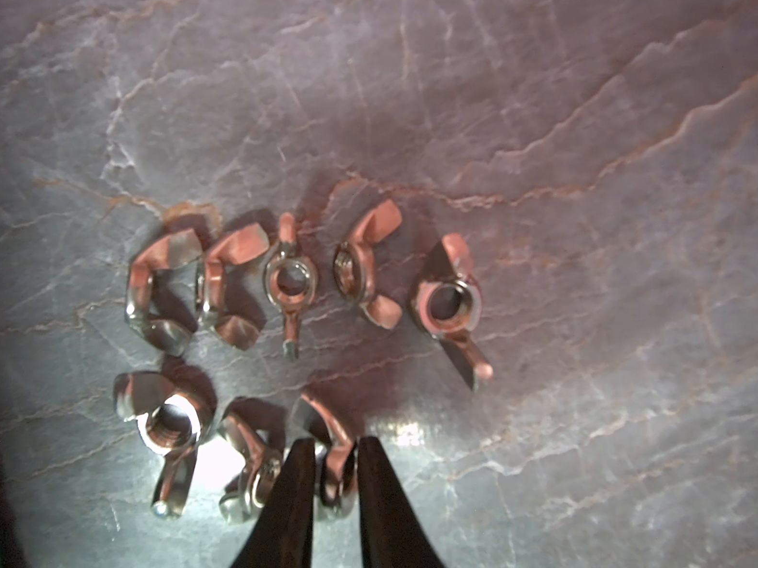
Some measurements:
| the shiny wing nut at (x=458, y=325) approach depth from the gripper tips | 1.5 centimeters. |
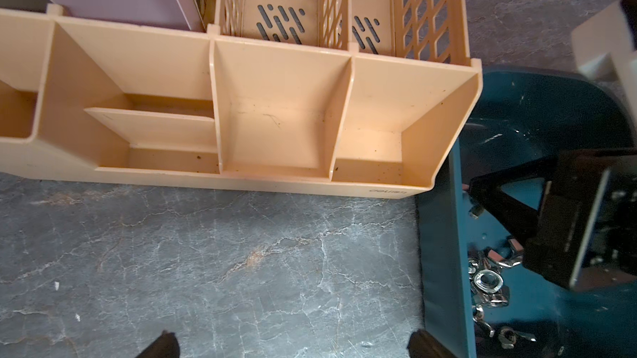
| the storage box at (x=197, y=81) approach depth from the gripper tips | 12.4 centimeters. |
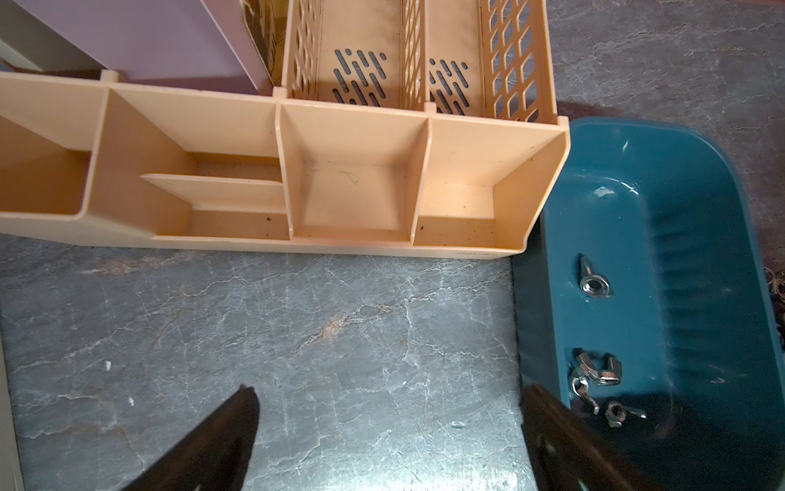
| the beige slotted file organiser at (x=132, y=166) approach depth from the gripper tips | 8.6 centimeters. |
